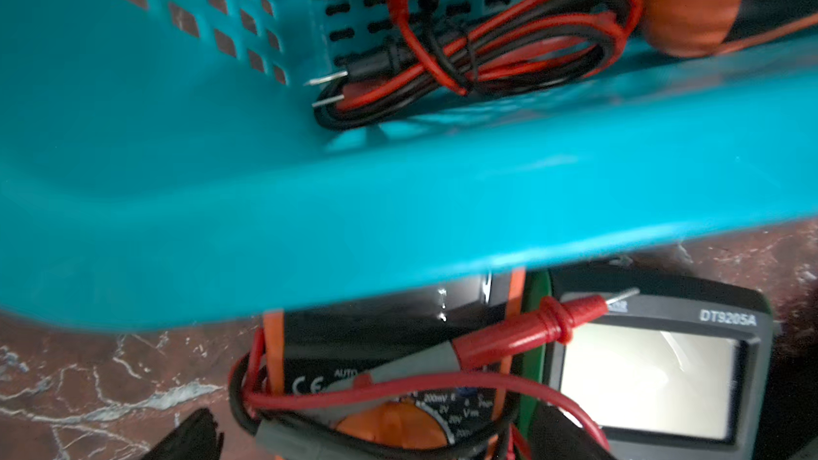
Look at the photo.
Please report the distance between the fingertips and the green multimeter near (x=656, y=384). 0.104 m
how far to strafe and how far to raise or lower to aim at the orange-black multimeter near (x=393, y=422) Right 0.006 m / down 0.006 m
